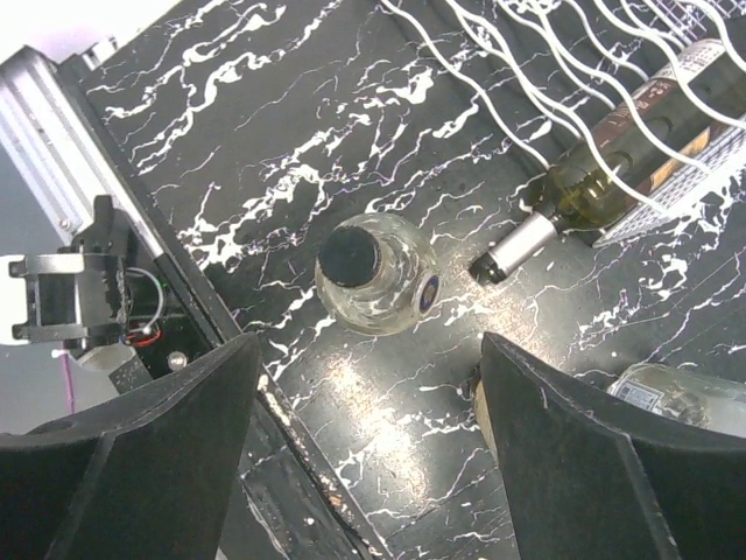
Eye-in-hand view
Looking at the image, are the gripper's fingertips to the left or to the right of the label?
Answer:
left
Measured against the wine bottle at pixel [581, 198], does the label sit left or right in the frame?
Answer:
left
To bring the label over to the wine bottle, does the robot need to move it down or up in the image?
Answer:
up
